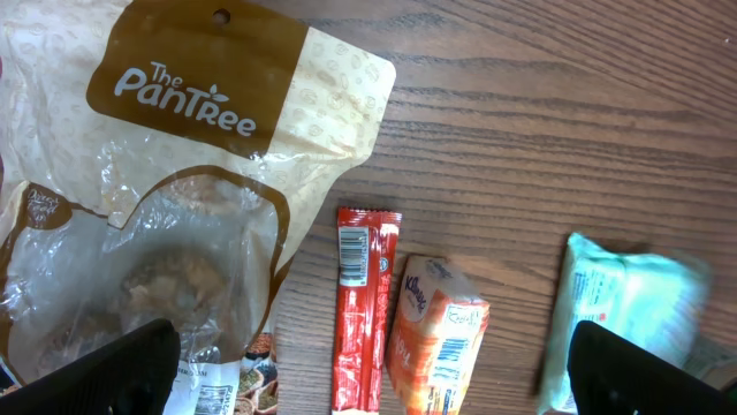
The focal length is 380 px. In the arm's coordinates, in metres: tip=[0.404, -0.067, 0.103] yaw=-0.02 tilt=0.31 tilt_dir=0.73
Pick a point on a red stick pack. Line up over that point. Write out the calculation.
Red stick pack: pixel (366, 228)
Spot straight below the gripper: (320, 222)
Error right in the picture: about 0.023 m
Error up in the picture: about -0.002 m
Picture right, in the arm's axes = (cos(yaw), sin(yaw)) = (cos(-0.02), sin(-0.02)) = (1.000, -0.020)
Picture up, in the arm's axes = (-sin(yaw), cos(yaw)) = (0.020, 1.000)
Move = error right * picture right + error up * picture up = 0.023 * (1.000, -0.020) + (-0.002) * (0.020, 1.000) = (0.023, -0.002) m
New position = tip + move = (0.404, -0.067) + (0.023, -0.002) = (0.427, -0.069) m
Distance to move = sqrt(0.023^2 + (-0.002)^2) = 0.023 m
Lined up before the move (within 0.02 m)? 0.023 >= 0.02, so no
